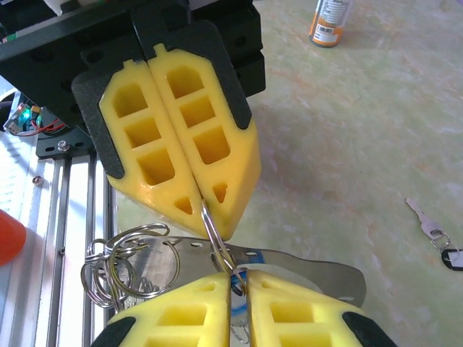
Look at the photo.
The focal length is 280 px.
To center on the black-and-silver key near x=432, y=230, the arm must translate right.
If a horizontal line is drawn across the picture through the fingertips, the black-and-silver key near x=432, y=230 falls above it.
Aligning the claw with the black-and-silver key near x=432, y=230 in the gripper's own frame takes 8.6 inches right and 4.4 inches down.
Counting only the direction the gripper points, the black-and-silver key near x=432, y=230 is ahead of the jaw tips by 7.2 inches.
